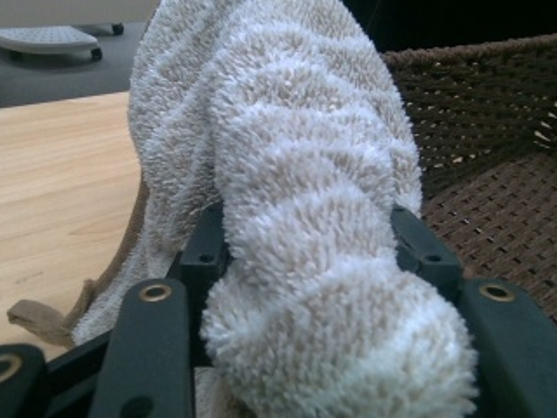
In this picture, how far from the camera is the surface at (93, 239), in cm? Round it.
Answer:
24
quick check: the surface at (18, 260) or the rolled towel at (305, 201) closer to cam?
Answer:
rolled towel at (305, 201)
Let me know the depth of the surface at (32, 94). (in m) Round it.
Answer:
1.44
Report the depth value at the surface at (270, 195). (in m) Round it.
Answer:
0.08
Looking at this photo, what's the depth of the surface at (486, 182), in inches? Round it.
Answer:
13
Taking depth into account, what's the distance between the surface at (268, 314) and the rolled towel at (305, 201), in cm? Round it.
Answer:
2
